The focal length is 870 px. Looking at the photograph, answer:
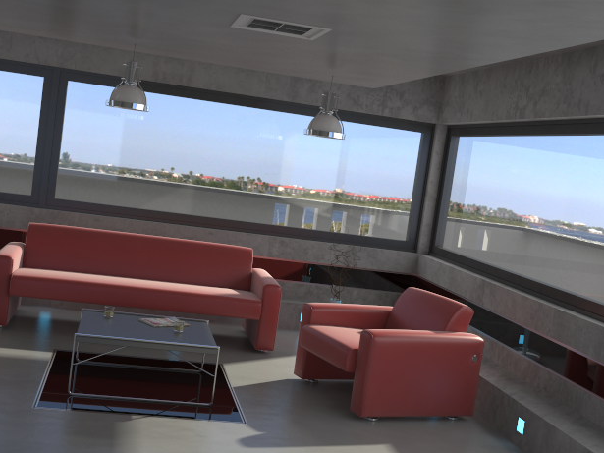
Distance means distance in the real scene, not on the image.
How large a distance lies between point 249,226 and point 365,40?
438 centimetres

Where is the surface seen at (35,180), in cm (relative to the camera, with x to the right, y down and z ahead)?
(-282, -49, 923)

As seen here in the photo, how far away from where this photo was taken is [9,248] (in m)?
7.99

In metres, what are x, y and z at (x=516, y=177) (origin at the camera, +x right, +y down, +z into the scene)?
(2.01, -0.46, 8.20)

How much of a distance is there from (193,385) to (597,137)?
3701 mm

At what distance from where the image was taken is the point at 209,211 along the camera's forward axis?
9671mm

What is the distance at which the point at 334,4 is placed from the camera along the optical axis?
4.51m

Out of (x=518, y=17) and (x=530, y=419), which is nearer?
(x=518, y=17)

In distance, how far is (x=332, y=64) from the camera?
7.14m

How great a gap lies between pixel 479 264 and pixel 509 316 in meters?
1.15

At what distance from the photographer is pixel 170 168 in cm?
954

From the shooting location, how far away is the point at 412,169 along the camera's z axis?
1007 cm

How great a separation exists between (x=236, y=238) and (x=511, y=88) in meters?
3.36

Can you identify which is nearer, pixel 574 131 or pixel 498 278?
pixel 574 131

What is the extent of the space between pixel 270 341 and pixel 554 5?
494cm

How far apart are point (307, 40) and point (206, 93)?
368cm

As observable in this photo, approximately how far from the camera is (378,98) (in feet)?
32.0

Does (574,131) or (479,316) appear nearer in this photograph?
(574,131)

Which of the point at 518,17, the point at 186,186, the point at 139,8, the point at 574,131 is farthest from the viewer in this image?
the point at 186,186

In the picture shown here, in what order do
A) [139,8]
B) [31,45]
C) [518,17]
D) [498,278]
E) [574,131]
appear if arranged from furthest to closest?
[31,45] → [498,278] → [574,131] → [139,8] → [518,17]

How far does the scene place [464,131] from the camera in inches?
373

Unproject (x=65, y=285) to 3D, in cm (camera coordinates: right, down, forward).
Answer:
(-208, 52, 764)

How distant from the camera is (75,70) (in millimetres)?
9178
